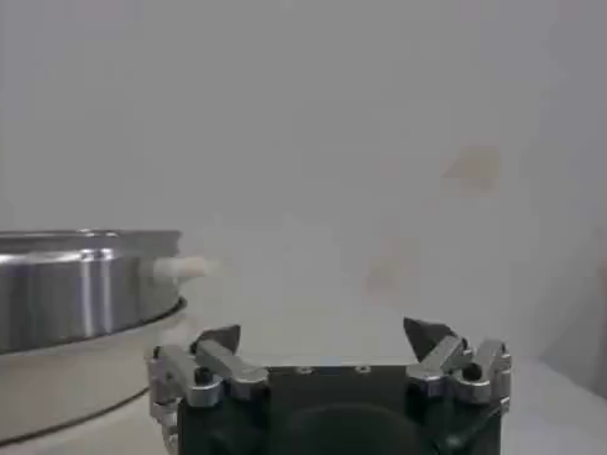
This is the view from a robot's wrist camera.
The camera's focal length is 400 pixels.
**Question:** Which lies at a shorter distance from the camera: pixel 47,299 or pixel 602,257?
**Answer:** pixel 47,299

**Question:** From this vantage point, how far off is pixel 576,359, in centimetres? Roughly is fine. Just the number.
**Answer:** 65

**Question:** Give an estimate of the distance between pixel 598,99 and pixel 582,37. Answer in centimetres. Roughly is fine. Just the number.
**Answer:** 10

